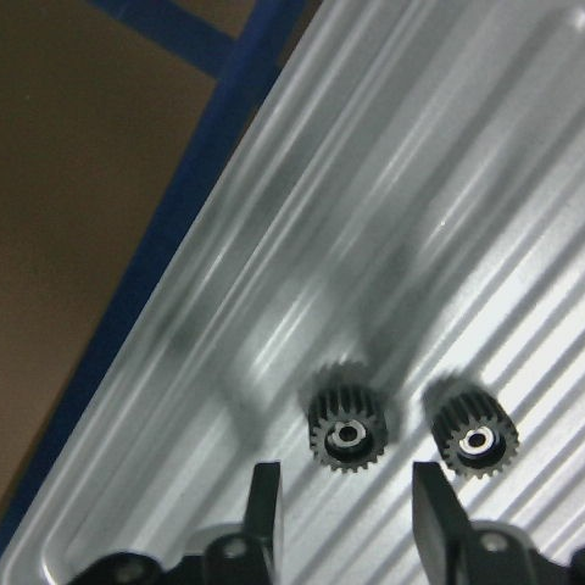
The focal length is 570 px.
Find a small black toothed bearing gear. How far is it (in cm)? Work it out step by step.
Location: (346, 423)
Edge pixels: (344, 384), (351, 469)
Size in pixels = √((351 - 344)² + (469 - 384)²) = 85 px
Actual size ≈ 2.3 cm
Distance = focal length × actual size / size in pixels = 570 × 2.3 / 85 = 15.4 cm
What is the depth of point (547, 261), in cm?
14.8
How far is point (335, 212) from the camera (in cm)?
14.3
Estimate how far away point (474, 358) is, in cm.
15.7
